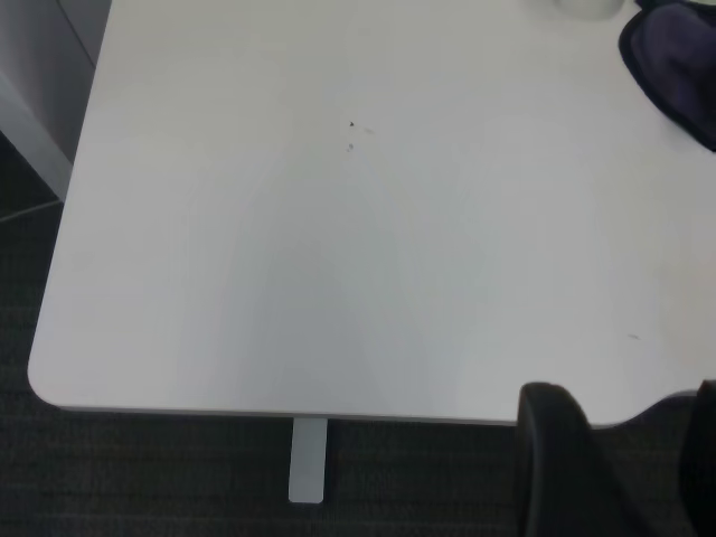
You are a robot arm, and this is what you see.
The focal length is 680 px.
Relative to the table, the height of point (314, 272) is 0.00 m.
